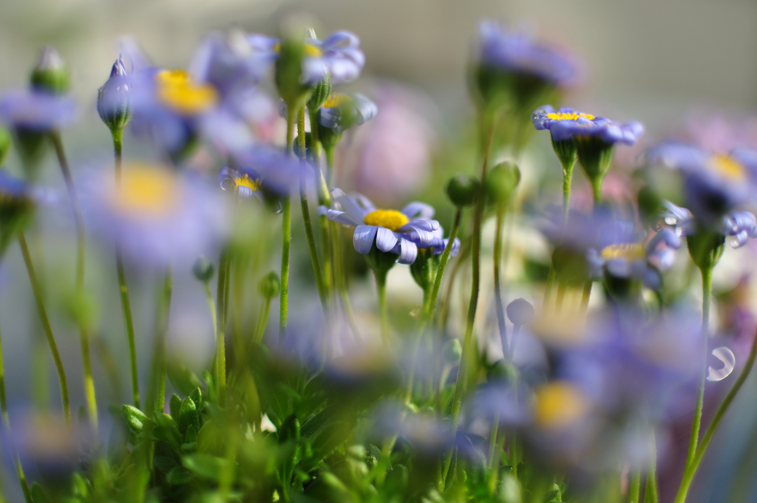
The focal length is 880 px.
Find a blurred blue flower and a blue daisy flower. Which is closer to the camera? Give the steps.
Blurred blue flower: at (155, 215), depth ≈ 16.5 cm
Blue daisy flower: at (385, 225), depth ≈ 25.1 cm
Compare the depths: 16.5 < 25.1
Closer: blurred blue flower
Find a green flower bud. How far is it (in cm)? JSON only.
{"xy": [291, 73], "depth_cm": 20.1}
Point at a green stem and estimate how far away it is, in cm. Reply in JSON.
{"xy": [475, 288], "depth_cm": 22.2}
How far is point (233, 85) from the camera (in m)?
0.185
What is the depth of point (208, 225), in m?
0.171
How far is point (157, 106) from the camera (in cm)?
17.1
